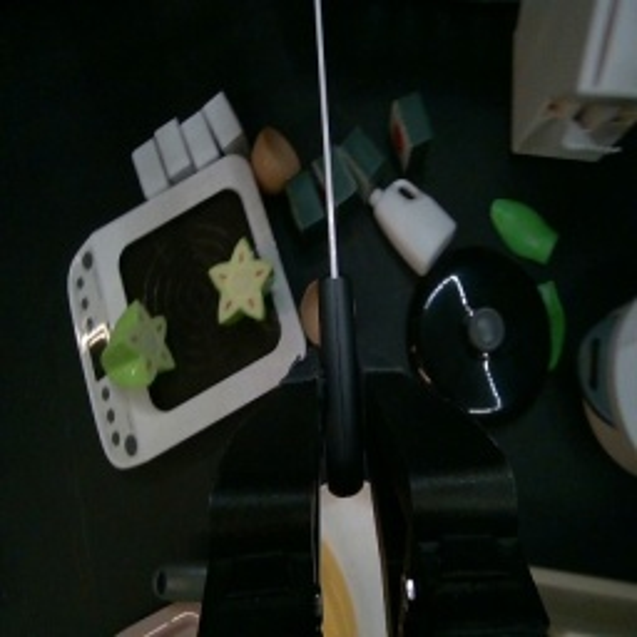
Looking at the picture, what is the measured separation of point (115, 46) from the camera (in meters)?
0.40

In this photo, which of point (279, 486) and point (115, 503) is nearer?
point (279, 486)

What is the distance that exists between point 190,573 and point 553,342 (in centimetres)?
31.0

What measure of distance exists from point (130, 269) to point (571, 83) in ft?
1.11

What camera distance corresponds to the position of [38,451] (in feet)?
1.11

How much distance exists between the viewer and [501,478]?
7.2 centimetres

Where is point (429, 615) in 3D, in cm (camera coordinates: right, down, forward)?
(1.8, 3.8, 6.5)

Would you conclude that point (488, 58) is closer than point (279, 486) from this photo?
No

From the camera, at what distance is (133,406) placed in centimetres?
30.7

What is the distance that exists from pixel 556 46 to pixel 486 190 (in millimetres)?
95

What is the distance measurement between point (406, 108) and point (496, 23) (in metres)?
0.14

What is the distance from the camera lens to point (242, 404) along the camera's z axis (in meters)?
0.30

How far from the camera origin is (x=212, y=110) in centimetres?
33.3

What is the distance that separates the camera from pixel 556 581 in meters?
0.29

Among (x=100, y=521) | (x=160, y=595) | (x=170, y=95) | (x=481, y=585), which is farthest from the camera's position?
(x=170, y=95)

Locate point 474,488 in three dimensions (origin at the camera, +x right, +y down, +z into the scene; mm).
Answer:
(28, 24, 72)

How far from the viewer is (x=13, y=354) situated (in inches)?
13.99

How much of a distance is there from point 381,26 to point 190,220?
0.769 ft

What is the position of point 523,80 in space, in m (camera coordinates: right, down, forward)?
(0.172, -0.150, 0.328)

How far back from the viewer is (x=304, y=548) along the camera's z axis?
0.07 m

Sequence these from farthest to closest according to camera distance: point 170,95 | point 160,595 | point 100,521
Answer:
point 170,95
point 100,521
point 160,595

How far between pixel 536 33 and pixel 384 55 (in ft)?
0.43

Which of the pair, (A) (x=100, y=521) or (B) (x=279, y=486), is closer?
(B) (x=279, y=486)
